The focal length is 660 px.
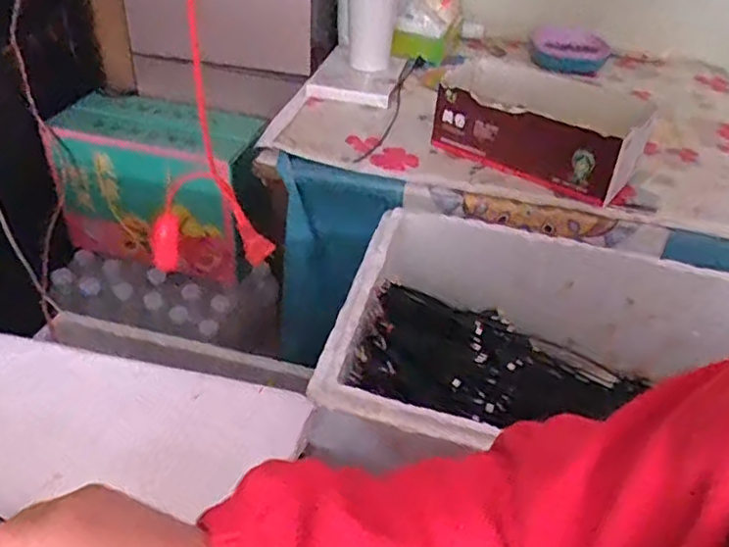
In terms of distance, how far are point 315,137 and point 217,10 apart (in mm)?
280

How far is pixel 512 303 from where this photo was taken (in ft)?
2.93

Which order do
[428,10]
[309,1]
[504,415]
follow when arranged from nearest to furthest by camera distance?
[504,415], [309,1], [428,10]

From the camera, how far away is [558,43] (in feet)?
3.85

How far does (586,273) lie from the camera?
83.3 centimetres

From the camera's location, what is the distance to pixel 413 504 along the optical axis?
360 mm

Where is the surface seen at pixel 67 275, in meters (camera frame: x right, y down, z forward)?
(-0.491, 0.004, 1.083)

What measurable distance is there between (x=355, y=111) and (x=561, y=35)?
469 mm

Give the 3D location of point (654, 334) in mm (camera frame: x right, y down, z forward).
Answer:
(375, 79, 849)

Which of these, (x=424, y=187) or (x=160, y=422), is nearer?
(x=160, y=422)

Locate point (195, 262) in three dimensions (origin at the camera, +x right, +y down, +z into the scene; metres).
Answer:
(-0.284, -0.019, 1.103)

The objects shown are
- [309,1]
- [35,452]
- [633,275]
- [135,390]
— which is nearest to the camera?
[35,452]

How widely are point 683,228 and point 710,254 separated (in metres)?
0.04

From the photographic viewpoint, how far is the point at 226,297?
1142mm

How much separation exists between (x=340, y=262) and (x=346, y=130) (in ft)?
0.59

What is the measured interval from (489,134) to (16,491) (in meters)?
0.64

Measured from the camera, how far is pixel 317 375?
629mm

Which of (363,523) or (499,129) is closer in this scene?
(363,523)

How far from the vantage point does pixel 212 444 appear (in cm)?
53.6

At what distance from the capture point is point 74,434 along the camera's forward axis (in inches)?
20.86

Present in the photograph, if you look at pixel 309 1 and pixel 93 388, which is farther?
pixel 309 1

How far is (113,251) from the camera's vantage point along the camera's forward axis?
112.1 cm

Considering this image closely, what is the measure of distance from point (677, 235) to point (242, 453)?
1.869 ft
